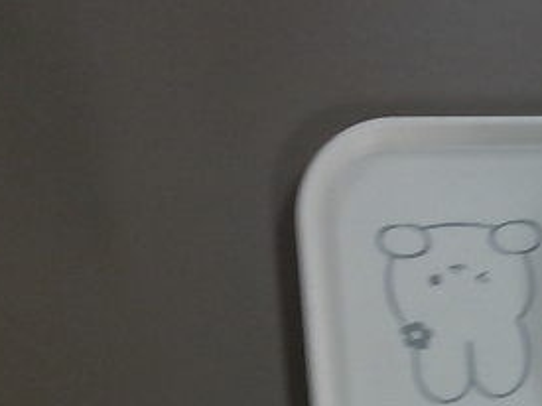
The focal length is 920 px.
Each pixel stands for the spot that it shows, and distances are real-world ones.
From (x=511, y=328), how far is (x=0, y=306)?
0.170m

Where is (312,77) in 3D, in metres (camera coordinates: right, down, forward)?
(0.014, -0.043, 0.313)

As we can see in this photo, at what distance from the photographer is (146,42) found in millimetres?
307

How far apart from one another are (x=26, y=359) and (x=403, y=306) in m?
0.124

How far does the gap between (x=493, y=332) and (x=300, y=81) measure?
0.357ft

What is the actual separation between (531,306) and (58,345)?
6.31 inches

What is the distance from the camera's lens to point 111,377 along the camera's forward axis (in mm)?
298

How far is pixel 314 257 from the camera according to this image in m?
0.302

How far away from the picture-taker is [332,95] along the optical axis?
1.028 ft

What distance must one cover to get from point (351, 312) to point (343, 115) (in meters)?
0.067

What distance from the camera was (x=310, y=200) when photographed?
301 mm

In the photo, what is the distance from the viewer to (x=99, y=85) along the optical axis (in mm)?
304

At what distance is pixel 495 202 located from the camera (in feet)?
1.037

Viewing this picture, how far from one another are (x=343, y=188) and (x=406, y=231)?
27 millimetres

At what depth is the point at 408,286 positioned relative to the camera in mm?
310

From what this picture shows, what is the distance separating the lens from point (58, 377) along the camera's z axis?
0.296m

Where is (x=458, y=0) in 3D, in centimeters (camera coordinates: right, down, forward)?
(6.6, -7.1, 32.1)

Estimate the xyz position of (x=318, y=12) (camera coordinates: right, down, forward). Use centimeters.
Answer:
(1.6, -6.5, 31.5)
